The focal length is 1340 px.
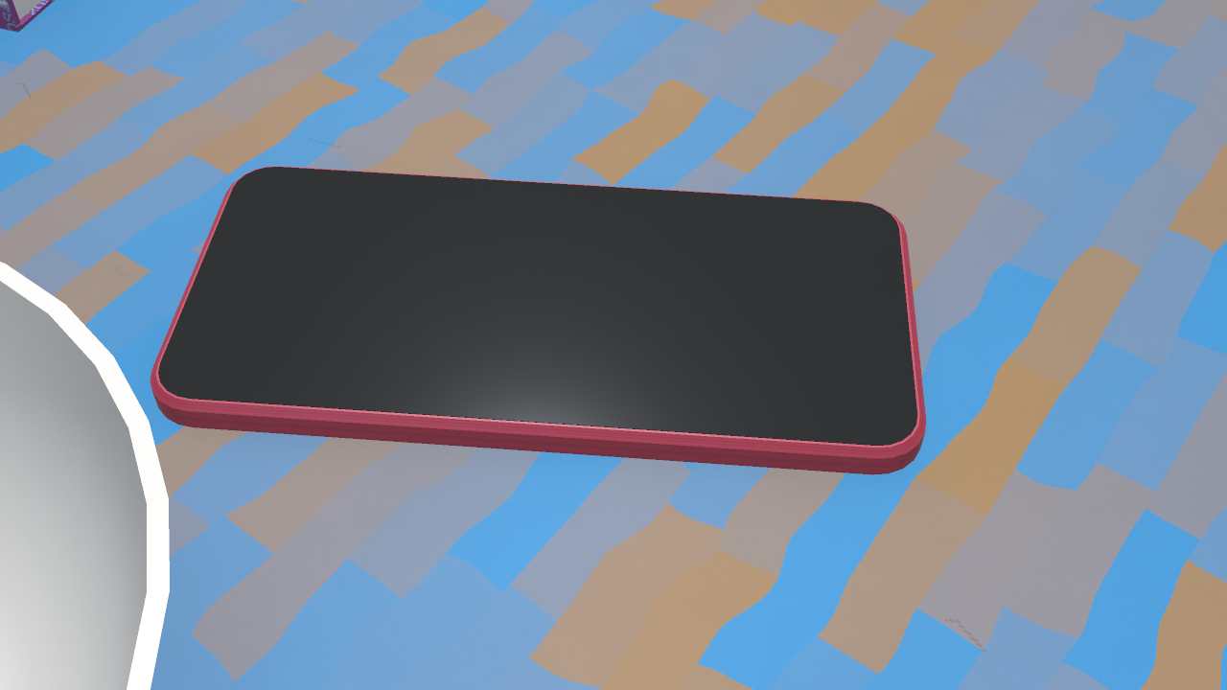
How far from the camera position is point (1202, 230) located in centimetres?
31.2

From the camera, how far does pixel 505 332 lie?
27.6 centimetres

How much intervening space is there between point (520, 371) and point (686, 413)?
3.5 centimetres

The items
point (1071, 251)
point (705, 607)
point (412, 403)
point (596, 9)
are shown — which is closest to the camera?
point (705, 607)

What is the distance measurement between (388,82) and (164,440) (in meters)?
0.12

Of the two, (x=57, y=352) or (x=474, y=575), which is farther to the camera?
(x=474, y=575)

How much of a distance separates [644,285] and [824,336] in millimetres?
40

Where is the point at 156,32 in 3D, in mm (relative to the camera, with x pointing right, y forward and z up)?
(-123, 361, 84)

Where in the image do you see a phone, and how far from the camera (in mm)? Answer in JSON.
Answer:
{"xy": [551, 321], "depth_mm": 278}

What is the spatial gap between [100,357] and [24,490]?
0.04 meters

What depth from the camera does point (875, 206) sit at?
0.30 metres

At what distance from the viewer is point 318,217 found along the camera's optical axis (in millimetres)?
299

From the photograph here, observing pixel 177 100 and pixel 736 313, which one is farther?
pixel 177 100

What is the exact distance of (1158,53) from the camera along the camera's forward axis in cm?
36.0

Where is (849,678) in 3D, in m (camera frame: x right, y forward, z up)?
(0.041, 0.232, -0.058)

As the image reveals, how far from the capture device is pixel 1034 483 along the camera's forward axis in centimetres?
26.1

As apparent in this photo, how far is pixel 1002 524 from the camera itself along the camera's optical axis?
10.02 inches

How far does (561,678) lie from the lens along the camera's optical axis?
231mm
